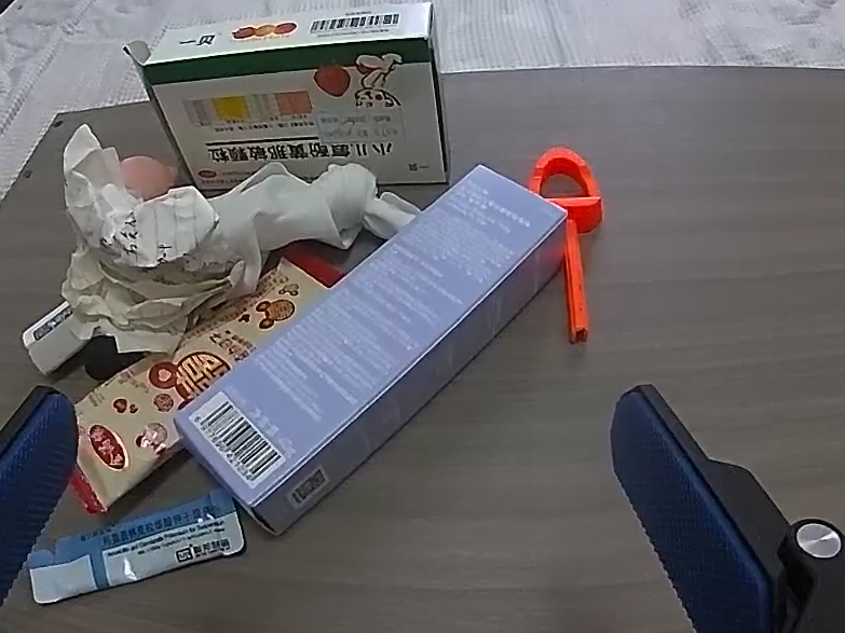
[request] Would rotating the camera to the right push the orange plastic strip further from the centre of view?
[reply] No.
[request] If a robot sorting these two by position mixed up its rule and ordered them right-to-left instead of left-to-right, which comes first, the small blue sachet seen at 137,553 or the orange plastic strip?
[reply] The orange plastic strip.
